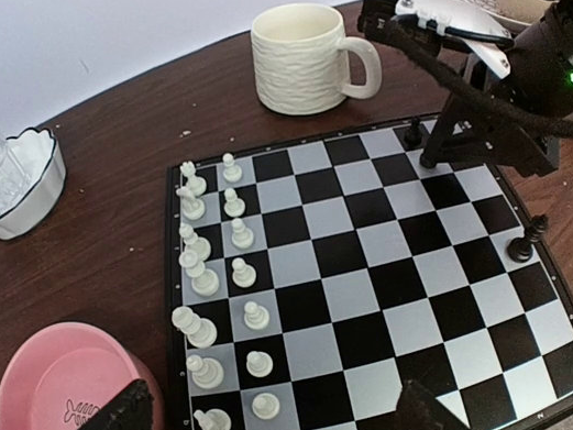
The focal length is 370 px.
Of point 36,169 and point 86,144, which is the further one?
point 86,144

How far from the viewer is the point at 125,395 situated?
7.9cm

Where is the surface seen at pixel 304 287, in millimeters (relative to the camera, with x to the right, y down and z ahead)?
(12, 48, 241)

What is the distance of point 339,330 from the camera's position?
0.22 meters

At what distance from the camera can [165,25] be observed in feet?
1.52

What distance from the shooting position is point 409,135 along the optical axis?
30.2 cm

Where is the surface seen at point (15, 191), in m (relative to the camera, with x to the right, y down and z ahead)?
(-0.294, -0.025, 0.329)

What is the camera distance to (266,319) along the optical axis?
22.8cm

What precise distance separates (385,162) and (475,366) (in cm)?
17.3

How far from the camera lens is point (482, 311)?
0.700ft

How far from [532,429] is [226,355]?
199mm

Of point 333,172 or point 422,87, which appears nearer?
point 333,172

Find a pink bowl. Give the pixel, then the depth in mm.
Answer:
(65, 392), 216 mm

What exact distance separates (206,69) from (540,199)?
1.347 ft

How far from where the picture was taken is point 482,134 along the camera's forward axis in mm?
200

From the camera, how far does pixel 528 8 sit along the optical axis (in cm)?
39.6

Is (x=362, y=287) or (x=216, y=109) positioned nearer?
(x=362, y=287)

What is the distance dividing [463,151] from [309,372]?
0.608 feet
